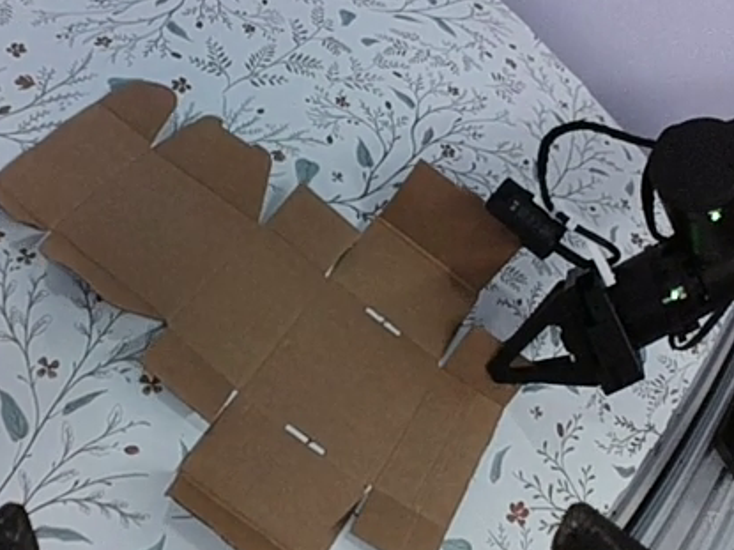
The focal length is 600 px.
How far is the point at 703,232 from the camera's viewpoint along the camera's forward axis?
11.72 inches

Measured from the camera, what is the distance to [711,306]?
33.6cm

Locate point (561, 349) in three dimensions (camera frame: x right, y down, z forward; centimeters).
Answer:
(15.5, 6.0, 46.3)

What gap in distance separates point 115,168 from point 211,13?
211 millimetres

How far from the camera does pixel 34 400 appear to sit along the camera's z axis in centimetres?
30.2

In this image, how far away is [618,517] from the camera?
1.409 ft

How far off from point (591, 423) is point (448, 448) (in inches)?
5.58

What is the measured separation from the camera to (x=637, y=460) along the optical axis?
18.19 inches

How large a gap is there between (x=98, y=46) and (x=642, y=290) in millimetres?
449

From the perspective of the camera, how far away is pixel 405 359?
0.415 meters

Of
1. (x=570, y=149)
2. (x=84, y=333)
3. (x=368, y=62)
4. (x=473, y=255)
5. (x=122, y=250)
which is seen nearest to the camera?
(x=84, y=333)

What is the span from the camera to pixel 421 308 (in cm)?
44.0

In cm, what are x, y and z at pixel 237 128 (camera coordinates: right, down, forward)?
(-10.0, -11.5, 45.5)

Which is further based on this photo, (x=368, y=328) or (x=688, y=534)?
(x=688, y=534)

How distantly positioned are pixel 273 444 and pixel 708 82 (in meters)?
0.665

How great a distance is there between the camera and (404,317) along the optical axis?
430 millimetres

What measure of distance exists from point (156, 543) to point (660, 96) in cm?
75.2

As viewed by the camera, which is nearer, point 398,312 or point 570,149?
point 398,312

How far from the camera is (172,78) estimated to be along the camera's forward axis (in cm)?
45.3

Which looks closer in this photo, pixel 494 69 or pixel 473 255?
pixel 473 255

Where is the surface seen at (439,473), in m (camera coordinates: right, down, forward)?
(0.050, 0.131, 0.384)

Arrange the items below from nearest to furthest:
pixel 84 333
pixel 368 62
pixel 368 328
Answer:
pixel 84 333
pixel 368 328
pixel 368 62

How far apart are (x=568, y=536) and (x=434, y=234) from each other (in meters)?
0.359
